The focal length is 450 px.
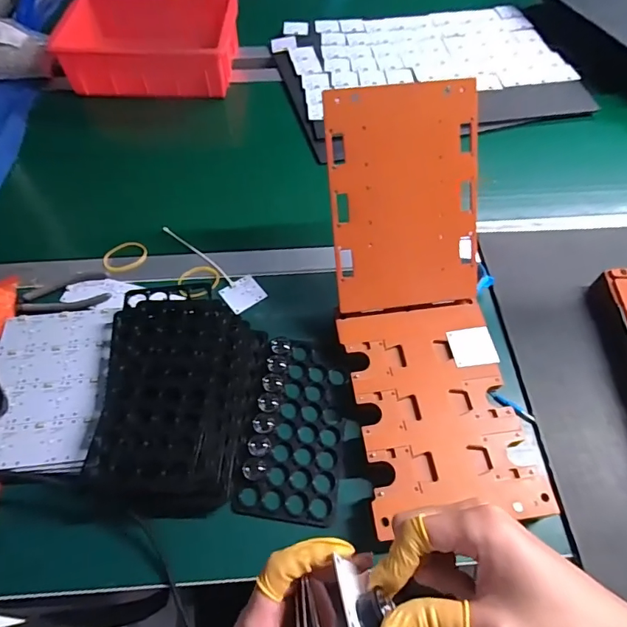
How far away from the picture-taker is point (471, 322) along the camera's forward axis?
1.709 ft

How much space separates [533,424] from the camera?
0.493 metres

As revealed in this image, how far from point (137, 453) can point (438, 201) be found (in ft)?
1.296

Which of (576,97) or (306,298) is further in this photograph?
(576,97)

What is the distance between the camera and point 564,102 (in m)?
0.777

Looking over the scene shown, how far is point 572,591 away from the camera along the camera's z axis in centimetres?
23.4

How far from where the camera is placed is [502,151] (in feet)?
2.502

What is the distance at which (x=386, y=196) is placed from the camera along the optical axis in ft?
1.593

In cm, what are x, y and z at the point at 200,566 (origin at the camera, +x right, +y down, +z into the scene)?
(-10.5, 23.6, 42.1)

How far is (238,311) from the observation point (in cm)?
57.1

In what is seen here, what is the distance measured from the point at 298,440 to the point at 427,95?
381 millimetres

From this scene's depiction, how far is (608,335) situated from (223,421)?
0.448m

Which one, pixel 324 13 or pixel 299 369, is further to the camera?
pixel 324 13

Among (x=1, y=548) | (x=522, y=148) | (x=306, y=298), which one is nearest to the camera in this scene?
(x=1, y=548)

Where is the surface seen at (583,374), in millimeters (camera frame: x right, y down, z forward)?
(312, 70, 523)

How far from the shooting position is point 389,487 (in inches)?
16.91

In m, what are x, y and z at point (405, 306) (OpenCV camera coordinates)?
(0.107, -0.008, 0.528)

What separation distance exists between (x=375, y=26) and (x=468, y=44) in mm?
182

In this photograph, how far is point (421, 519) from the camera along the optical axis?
25.8 centimetres

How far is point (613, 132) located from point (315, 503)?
0.807 meters

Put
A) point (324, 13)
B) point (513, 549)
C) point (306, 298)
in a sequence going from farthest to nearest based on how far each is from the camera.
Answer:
point (324, 13) > point (306, 298) > point (513, 549)

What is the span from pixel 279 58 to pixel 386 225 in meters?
0.529

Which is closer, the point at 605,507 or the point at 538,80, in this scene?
the point at 605,507
